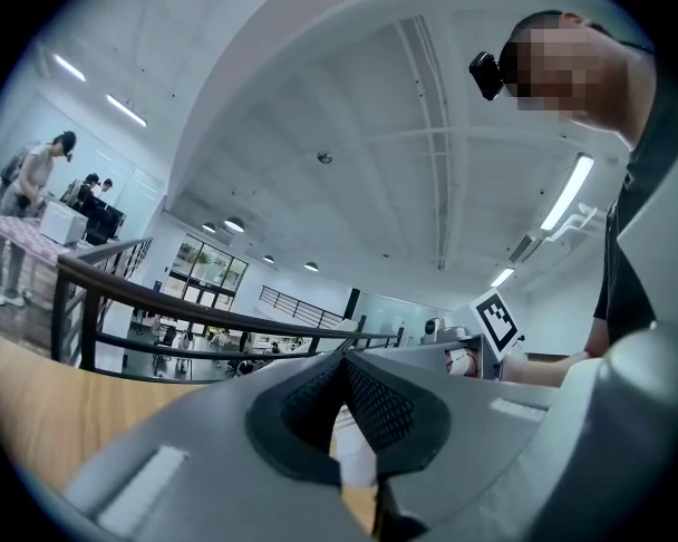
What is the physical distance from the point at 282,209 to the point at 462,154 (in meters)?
4.613

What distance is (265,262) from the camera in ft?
22.488

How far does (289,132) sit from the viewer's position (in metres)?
2.299

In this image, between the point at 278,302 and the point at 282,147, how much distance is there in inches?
206.99

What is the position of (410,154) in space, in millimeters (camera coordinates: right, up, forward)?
(1044, 1714, 2066)

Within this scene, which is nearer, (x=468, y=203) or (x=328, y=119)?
(x=328, y=119)

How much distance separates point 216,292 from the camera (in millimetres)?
6194

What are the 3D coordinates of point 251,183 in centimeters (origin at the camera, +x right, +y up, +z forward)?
(-233.0, 233.0, 391.8)

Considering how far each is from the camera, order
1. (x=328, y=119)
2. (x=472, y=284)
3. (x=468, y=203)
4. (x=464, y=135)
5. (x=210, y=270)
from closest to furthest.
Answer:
(x=464, y=135), (x=328, y=119), (x=468, y=203), (x=472, y=284), (x=210, y=270)

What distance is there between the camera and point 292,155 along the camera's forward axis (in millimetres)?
2815

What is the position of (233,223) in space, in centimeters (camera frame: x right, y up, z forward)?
(-246.6, 111.2, 351.9)

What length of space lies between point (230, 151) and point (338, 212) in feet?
9.860

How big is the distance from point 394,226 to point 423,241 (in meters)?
0.904

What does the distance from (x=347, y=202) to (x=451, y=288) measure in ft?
13.270

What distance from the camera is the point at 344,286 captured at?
6166 mm

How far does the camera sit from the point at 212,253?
6.000m

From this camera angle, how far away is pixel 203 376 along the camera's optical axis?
3778mm

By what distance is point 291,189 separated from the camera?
12.601 ft

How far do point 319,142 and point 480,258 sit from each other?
453.3cm

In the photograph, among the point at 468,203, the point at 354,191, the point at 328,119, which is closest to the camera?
the point at 328,119

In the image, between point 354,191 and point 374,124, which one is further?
point 354,191

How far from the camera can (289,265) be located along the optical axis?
6.745m

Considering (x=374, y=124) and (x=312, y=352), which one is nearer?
(x=312, y=352)
